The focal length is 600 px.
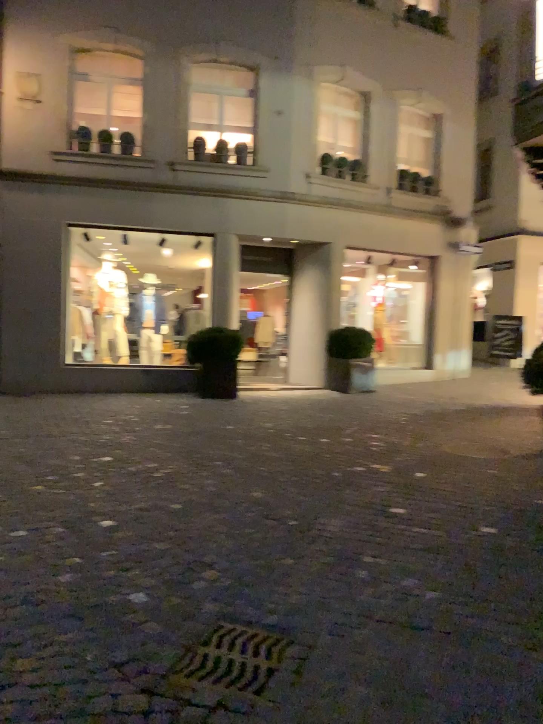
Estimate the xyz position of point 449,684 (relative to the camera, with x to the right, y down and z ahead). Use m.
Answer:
(0.67, 1.23, 2.23)

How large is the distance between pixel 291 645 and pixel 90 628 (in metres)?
0.86

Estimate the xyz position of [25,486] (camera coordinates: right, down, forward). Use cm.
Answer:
(-177, 95, 432)

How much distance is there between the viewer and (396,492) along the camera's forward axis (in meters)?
4.60

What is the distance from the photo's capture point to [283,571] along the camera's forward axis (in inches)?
127

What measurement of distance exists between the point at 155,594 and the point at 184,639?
42 centimetres

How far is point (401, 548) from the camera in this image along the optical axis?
3.55 metres

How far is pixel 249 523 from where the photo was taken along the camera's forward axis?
3924 mm

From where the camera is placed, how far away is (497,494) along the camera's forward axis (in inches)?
179

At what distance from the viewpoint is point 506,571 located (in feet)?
10.6

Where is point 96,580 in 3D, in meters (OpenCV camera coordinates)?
(-0.88, 1.14, 3.02)

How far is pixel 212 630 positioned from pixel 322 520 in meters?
1.51

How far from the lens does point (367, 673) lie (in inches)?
91.0

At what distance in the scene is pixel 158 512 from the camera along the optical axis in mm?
4043

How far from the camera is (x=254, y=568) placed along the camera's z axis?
326 centimetres
